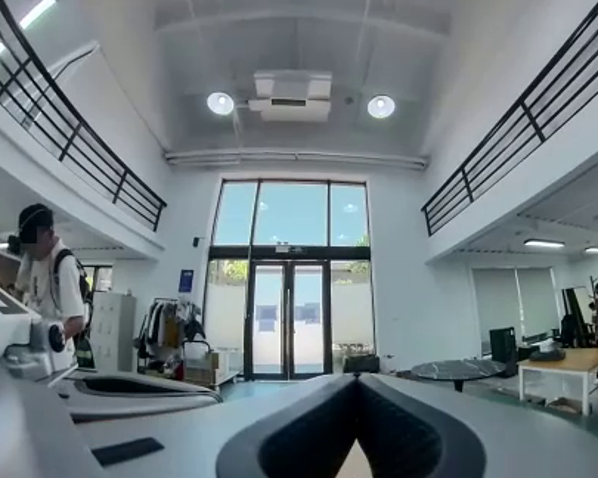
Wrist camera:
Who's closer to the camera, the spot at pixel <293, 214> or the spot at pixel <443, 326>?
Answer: spot at pixel <443, 326>
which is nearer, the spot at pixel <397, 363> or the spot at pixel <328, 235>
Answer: spot at pixel <397, 363>
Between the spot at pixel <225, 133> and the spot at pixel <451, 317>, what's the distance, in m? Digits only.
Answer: 6.41
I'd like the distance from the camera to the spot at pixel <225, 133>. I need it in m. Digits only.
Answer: 5.18
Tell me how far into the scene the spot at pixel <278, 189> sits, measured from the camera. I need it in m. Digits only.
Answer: 5.11
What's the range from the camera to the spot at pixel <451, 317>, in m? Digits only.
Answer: 3.51
